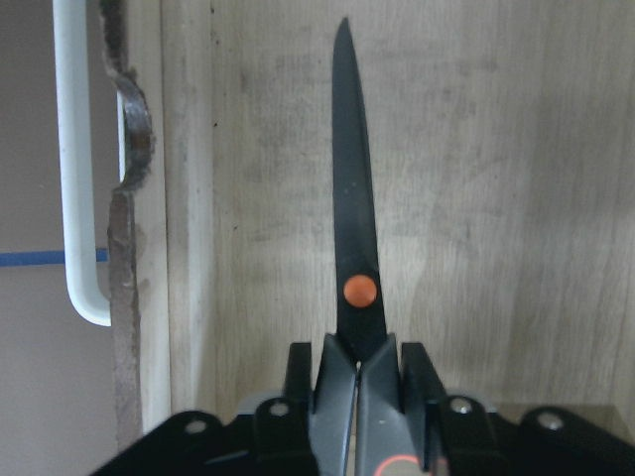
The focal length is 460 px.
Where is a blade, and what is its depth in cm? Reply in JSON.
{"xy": [360, 324], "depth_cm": 13.7}
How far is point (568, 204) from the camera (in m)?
0.211
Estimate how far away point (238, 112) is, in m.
0.213
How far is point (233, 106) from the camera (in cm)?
21.3
